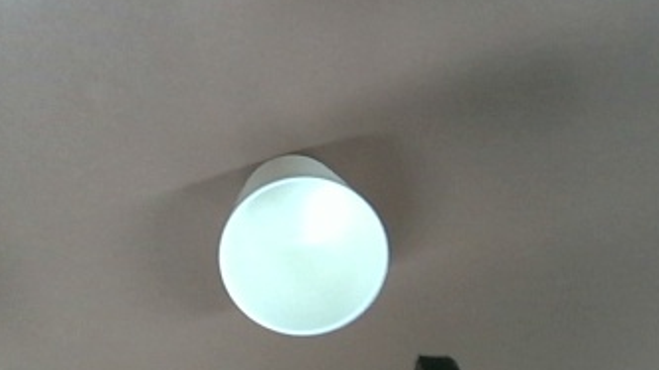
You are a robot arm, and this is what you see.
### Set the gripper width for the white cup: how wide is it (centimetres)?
8.0 centimeters.

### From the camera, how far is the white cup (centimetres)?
35.4 centimeters.

